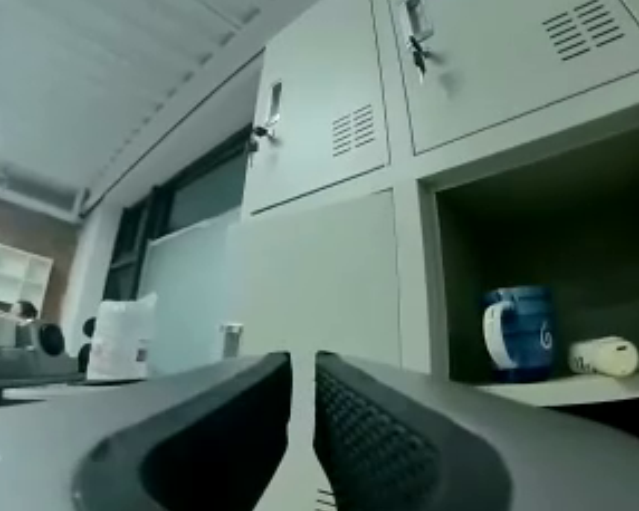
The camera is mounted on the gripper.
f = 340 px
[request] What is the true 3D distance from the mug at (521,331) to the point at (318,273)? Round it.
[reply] 0.22 m
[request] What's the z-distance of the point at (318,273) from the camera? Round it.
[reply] 0.39 m
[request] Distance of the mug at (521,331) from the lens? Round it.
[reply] 0.31 m
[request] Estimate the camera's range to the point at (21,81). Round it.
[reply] 1.88 m
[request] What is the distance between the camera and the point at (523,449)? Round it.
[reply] 0.06 m
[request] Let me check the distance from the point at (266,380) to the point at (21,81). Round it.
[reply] 3.26 m
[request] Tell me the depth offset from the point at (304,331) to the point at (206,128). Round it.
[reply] 1.89 m
